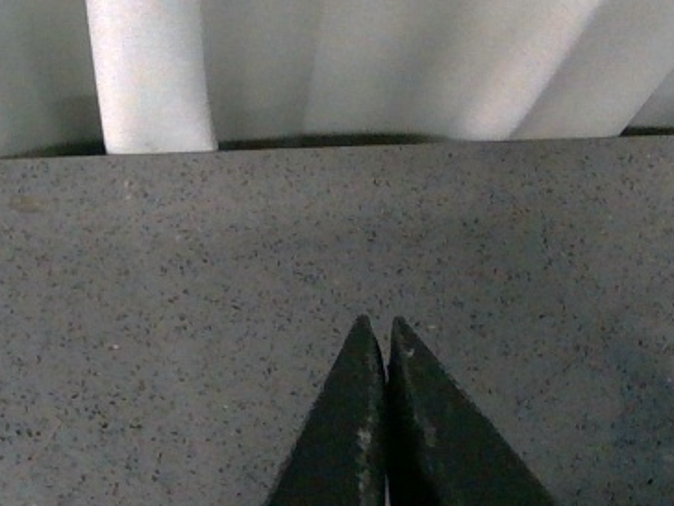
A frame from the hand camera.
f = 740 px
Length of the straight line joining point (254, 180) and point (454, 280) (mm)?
109 mm.

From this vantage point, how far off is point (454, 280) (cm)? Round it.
36 cm.

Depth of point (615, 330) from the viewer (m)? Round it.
0.36 m.

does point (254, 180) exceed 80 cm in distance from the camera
Nope.

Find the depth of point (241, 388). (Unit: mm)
317 mm.

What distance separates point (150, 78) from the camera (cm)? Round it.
30 cm.

